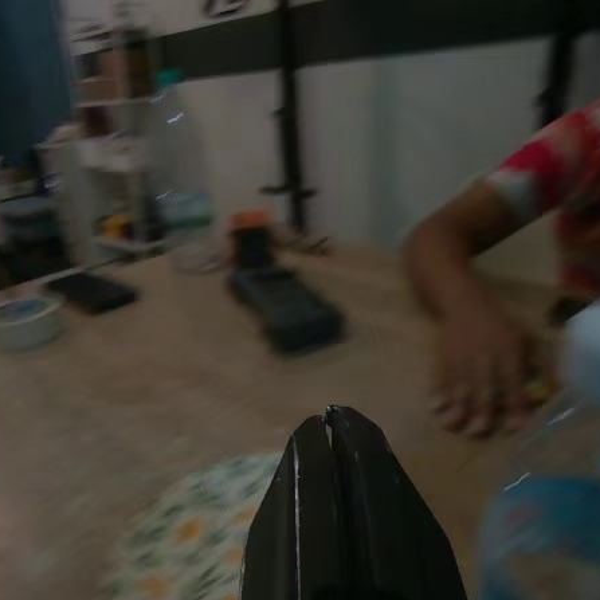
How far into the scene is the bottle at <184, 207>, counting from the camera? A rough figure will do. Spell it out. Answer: six hundred forty-three millimetres
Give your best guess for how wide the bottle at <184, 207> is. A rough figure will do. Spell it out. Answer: fifty-seven millimetres
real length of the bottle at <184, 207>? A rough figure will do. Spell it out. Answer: two hundred thirty-one millimetres
